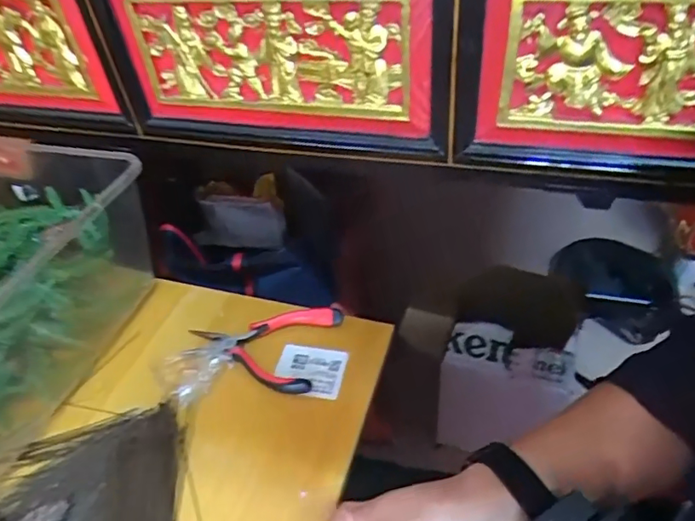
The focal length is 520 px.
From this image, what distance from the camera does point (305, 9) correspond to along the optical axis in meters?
0.35

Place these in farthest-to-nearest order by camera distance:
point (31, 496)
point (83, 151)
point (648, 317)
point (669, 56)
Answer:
point (648, 317), point (83, 151), point (31, 496), point (669, 56)

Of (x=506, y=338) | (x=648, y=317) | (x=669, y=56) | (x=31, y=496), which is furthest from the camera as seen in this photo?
(x=648, y=317)

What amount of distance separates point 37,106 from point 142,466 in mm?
352

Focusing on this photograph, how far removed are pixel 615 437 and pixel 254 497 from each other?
0.24 meters

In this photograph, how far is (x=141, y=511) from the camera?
36.7 centimetres

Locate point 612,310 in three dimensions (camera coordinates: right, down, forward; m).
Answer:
(0.563, 0.106, 1.096)

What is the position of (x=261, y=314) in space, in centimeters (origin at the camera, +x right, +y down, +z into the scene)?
(-8.5, 5.4, 51.2)

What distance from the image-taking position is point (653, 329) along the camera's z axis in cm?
106.7

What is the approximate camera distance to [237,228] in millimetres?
819

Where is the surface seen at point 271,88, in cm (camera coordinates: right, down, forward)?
(-6.1, -13.7, 41.2)

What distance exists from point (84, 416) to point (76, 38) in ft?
1.03

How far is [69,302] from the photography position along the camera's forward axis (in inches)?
17.23

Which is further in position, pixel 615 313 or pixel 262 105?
pixel 615 313

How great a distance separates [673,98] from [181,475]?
0.43 meters

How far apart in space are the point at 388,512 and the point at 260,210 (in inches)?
22.64

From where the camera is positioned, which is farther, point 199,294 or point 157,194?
point 157,194

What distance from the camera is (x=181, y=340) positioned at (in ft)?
1.55

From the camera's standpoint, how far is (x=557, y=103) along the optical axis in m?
0.35

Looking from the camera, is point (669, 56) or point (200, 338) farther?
point (200, 338)

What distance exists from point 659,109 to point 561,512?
0.846 feet

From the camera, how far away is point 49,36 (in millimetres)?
432

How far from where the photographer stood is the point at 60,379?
0.45m
